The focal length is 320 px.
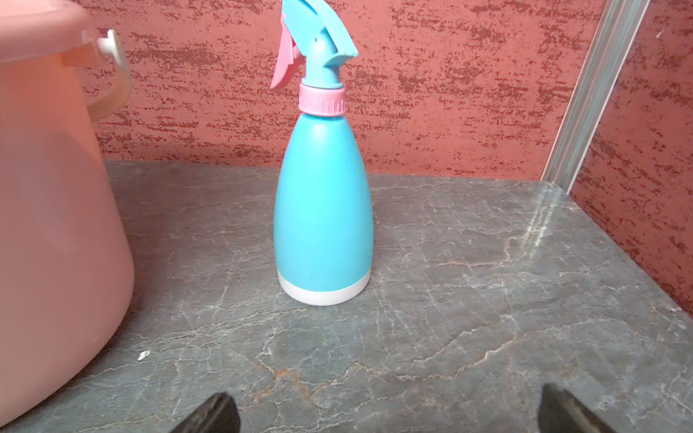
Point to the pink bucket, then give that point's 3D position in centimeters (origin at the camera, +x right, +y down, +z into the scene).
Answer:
[4, 193], at (-14.1, -0.9, 15.3)

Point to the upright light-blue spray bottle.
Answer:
[324, 204]

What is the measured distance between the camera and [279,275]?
281 millimetres

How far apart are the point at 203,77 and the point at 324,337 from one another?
357mm

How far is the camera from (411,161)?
49.1cm

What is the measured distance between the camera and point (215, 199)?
0.396 meters

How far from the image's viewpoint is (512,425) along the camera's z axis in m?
0.190

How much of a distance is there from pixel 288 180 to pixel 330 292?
0.287 feet

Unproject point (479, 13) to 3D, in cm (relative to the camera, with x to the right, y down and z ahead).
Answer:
(16.5, -23.3, 38.8)

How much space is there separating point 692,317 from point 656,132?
0.620ft

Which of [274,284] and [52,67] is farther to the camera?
[274,284]

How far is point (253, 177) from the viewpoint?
1.449 ft

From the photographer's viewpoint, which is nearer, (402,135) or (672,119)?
(672,119)

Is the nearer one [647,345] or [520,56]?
[647,345]

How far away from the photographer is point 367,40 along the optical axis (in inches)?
16.13

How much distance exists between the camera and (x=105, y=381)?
0.220 metres

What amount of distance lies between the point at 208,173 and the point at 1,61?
321mm

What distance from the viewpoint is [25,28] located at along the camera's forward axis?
13.9 centimetres

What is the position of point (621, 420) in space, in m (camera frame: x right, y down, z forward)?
(0.181, 0.126, 0.189)
